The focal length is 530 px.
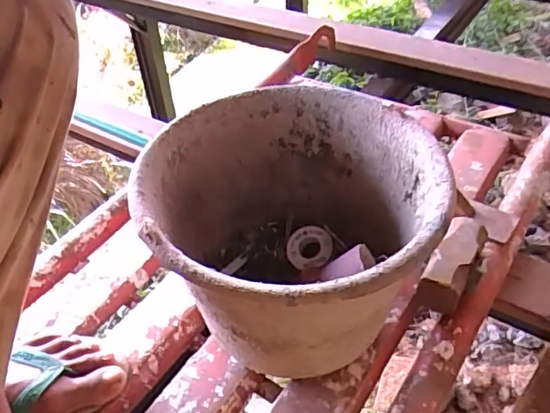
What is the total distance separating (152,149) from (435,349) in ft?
1.153

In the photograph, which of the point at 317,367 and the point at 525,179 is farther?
the point at 525,179

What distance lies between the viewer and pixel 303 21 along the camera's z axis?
131.3cm

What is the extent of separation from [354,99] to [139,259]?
0.329 meters

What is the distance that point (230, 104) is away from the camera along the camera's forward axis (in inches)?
22.40

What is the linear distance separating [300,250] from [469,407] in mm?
1178

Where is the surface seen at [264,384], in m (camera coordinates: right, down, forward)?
(-0.011, 0.190, 0.572)

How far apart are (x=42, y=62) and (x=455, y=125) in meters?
0.723

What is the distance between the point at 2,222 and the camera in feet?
1.107

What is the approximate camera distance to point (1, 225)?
337 mm

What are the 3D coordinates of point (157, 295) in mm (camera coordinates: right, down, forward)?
(-141, 107, 632)

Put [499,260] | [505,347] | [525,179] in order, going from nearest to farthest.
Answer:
[499,260], [525,179], [505,347]

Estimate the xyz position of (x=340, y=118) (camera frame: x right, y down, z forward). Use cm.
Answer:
(7.0, -9.4, 57.9)

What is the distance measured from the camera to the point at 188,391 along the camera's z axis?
536mm

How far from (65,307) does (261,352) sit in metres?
0.278

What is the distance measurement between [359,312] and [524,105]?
0.805 meters

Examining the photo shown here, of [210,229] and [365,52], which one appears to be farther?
[365,52]

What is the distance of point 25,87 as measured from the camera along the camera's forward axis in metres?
0.295

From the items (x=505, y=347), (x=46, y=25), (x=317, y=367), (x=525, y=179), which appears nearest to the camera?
(x=46, y=25)

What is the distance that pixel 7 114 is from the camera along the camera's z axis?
0.961ft

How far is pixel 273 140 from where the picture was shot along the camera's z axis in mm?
620

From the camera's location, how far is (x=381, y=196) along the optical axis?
1.883ft

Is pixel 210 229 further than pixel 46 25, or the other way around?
pixel 210 229
